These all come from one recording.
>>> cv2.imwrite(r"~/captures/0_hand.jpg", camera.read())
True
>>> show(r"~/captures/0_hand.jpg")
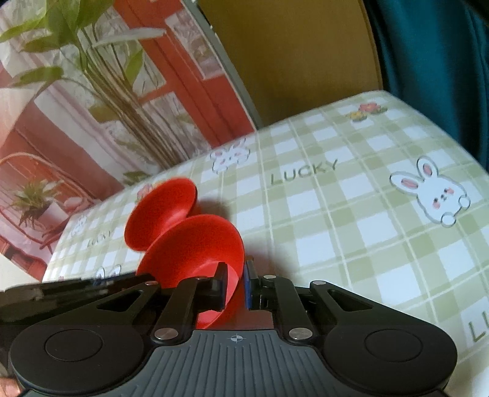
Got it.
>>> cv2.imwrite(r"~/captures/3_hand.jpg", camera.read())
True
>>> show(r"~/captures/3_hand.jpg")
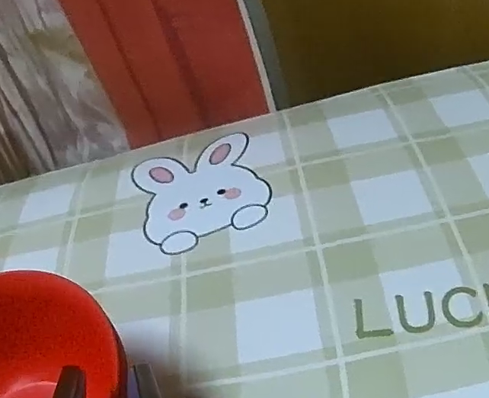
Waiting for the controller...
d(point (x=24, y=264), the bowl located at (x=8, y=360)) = 106 mm
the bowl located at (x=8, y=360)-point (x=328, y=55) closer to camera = the bowl located at (x=8, y=360)
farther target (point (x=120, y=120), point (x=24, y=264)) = point (x=120, y=120)
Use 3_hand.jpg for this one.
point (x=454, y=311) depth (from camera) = 229 mm
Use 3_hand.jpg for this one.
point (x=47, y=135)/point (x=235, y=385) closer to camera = point (x=235, y=385)
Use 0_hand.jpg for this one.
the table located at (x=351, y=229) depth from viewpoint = 207 mm
